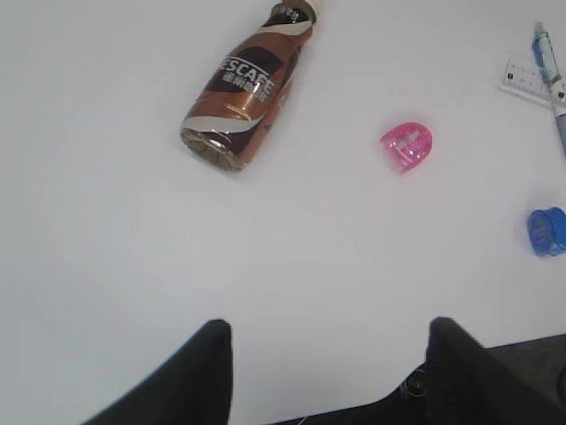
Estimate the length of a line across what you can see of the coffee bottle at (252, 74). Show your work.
Physical size ≈ 5.3 cm
Opposite edges: (226, 58), (287, 95)
Apparent size = √((287 - 226)² + (95 - 58)²) = 71 px
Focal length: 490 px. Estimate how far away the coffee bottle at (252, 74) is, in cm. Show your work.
Distance = focal length × physical size / apparent size = 490 × 5.3 / 71 = 36.6 cm
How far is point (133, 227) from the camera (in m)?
0.387
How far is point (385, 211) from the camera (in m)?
0.417
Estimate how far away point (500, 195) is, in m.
0.434
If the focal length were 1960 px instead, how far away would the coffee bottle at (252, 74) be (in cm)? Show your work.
Distance = focal length × physical size / apparent size = 1960 × 5.3 / 71 = 146.3 cm
